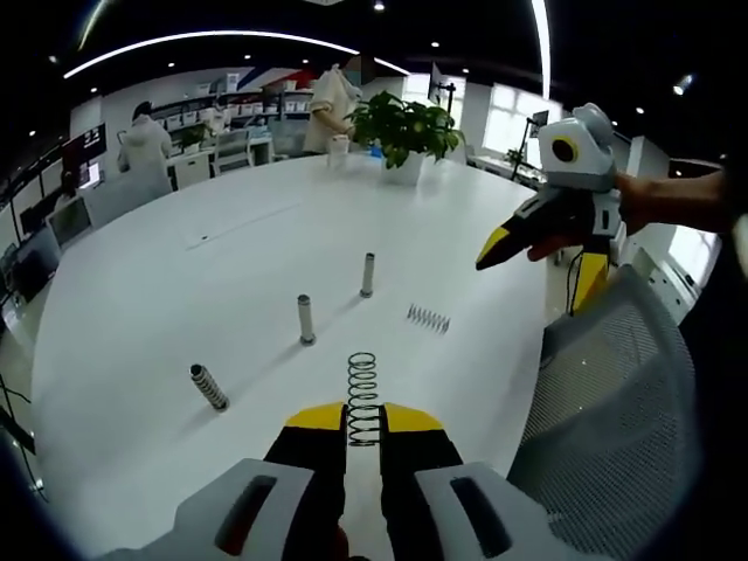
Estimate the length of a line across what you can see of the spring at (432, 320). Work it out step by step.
Actual size ≈ 5.2 cm
Edges: (409, 311), (448, 327)
Apparent size = √((448 − 409)² + (327 − 311)²) = 42 px
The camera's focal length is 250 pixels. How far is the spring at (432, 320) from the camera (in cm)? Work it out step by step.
Depth = focal length × actual size ÷ apparent size = 250 × 5.2 ÷ 42 = 31.0 cm
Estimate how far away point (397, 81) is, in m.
4.51
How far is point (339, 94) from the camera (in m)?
1.21
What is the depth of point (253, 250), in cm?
38.7
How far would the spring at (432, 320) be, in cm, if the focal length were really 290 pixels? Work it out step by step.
Depth = focal length × actual size ÷ apparent size = 290 × 5.2 ÷ 42 = 35.9 cm
